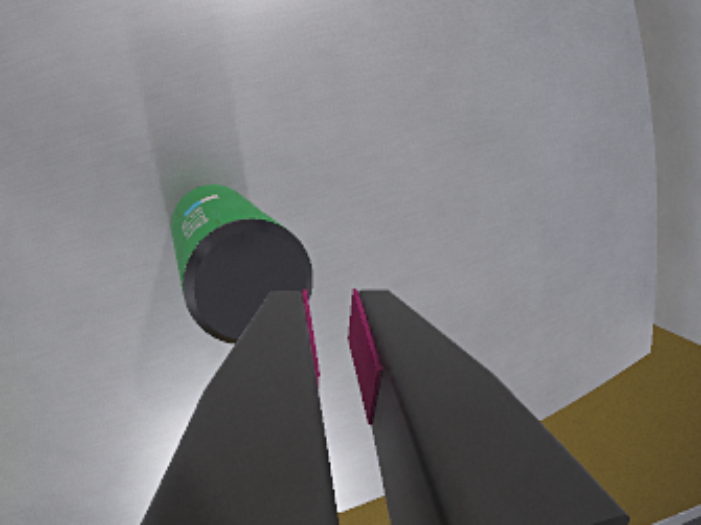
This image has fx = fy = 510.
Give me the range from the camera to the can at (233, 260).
191 millimeters

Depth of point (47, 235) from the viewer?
278 millimeters

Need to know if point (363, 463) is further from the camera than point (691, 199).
no

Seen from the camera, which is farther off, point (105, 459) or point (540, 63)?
point (540, 63)

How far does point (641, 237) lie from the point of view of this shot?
480 millimeters

